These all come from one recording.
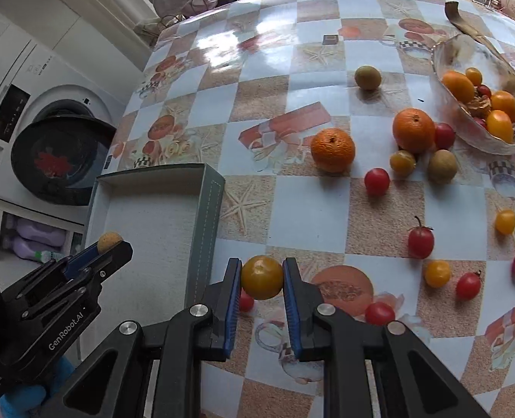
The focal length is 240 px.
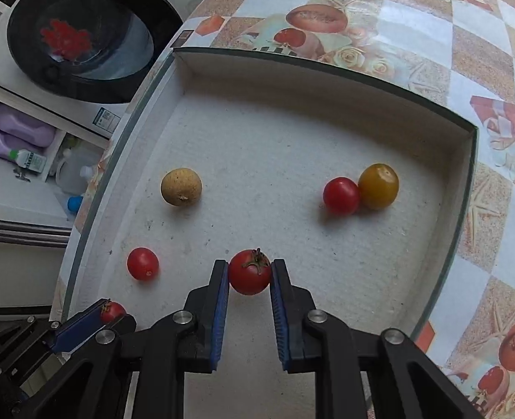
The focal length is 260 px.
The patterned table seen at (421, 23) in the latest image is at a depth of 13.7 centimetres.
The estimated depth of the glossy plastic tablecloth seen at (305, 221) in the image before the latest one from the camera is 19.1 centimetres.
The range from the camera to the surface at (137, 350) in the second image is 6.6 centimetres.
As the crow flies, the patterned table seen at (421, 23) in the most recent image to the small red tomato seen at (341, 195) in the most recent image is 17.5 centimetres.
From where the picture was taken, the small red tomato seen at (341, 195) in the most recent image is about 12.3 centimetres away.
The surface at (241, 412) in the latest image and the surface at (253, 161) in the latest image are 16.8 centimetres apart.
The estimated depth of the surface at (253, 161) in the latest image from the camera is 15.9 centimetres.
